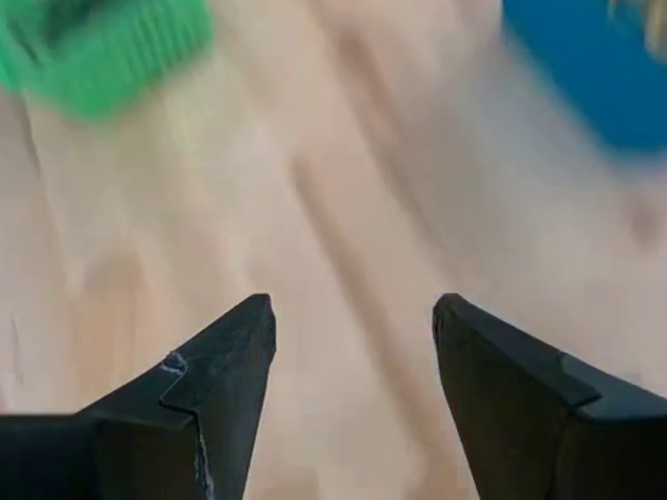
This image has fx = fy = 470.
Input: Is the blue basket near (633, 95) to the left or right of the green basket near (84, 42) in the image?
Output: right
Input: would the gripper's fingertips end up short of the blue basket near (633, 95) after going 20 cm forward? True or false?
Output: false
